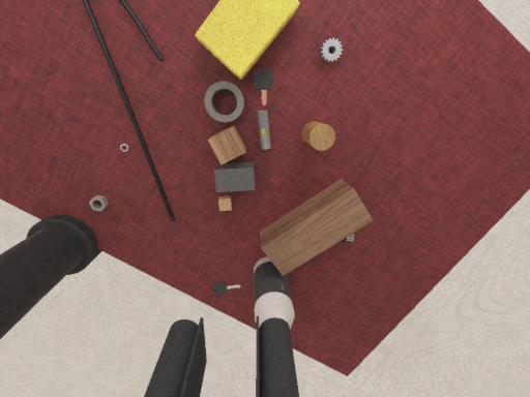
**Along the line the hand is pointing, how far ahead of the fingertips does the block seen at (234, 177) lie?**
Approx. 27.6 cm

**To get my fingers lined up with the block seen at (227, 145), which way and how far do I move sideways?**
2.7 cm to the left

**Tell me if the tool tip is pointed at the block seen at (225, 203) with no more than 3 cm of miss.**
No

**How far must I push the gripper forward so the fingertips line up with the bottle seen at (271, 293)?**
Approx. 22.1 cm

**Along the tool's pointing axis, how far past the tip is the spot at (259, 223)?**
Approx. 31.3 cm

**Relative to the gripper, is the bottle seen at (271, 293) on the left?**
No

